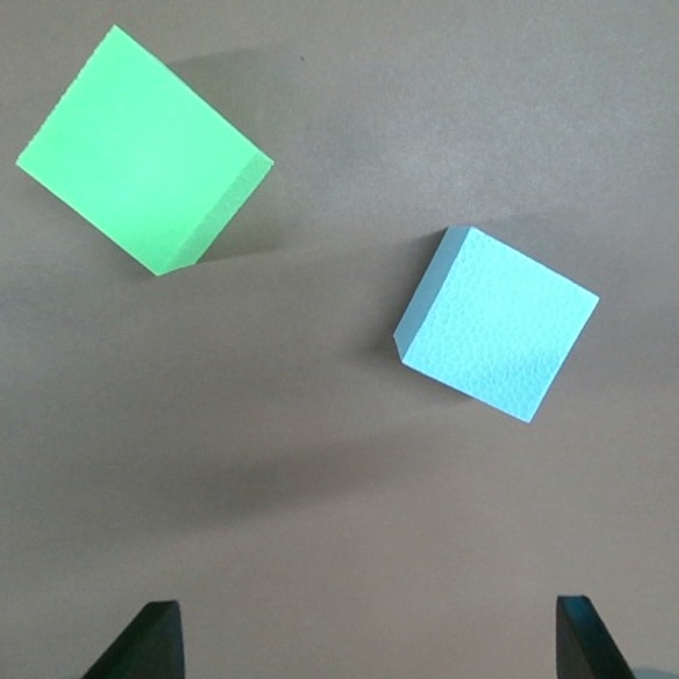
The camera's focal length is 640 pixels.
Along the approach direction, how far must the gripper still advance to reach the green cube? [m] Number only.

0.074

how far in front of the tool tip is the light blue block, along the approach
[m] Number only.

0.097

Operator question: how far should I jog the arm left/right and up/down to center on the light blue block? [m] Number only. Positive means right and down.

[+0.044, -0.071]

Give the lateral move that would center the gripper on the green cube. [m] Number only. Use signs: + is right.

-0.086

